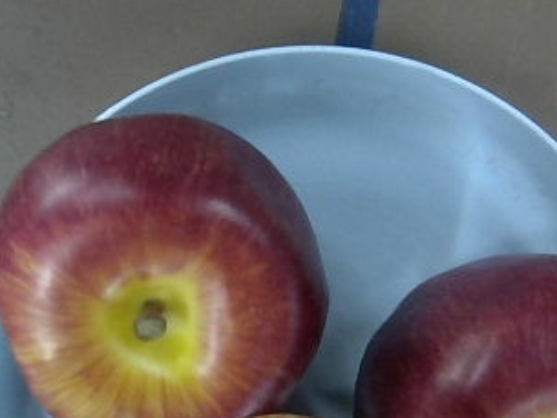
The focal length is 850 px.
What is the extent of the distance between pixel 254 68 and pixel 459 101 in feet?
0.169

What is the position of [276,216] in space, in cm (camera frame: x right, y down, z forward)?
(0.0, 0.2, 17.7)

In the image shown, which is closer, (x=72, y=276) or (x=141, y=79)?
(x=72, y=276)

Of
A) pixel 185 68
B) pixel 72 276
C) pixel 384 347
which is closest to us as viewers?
pixel 72 276

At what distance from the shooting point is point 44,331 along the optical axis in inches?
6.79

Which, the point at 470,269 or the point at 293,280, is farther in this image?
the point at 470,269

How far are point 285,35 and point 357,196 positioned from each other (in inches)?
1.86

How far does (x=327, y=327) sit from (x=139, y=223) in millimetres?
87

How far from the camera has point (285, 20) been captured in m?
0.231

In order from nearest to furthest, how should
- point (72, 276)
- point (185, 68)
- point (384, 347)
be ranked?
point (72, 276) < point (384, 347) < point (185, 68)

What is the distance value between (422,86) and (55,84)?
0.099m

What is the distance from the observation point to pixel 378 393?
20.0 centimetres

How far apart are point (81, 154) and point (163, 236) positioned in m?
0.026

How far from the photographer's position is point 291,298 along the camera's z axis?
17.5 cm

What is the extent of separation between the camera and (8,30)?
231 millimetres

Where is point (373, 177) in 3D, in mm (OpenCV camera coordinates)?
(25, -8, 232)

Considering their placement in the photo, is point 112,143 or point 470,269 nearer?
point 112,143

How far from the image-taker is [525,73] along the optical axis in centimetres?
23.5

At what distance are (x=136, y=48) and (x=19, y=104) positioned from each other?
0.036 metres

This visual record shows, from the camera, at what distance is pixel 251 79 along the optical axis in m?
0.218

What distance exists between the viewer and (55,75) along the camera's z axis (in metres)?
0.233

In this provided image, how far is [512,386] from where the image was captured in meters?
0.176

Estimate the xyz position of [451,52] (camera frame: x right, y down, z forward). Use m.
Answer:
(0.046, -0.041, 0.233)
